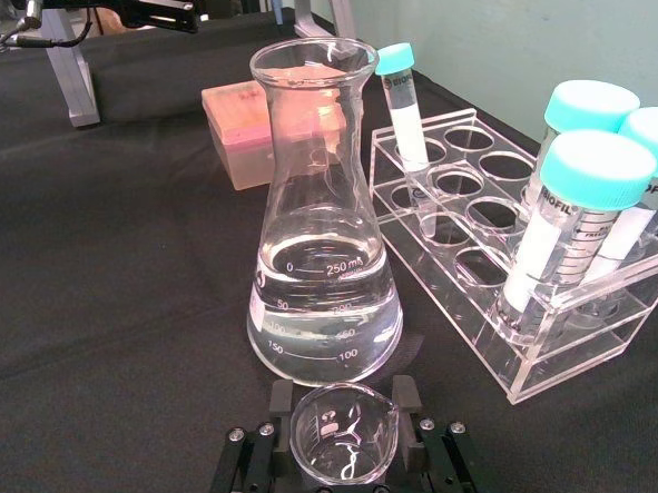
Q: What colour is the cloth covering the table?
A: Black
Q: How much deeper does point 158,155 sit in the image than the conical flask at pixel 326,254 (millimetres)?
A: roughly 211 millimetres
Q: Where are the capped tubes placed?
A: The capped tubes are standing in the clear plastic rack.
Q: How far back from the lens is point 151,397 (millimetres)?
A: roughly 222 millimetres
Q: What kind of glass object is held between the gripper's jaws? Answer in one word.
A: Beaker
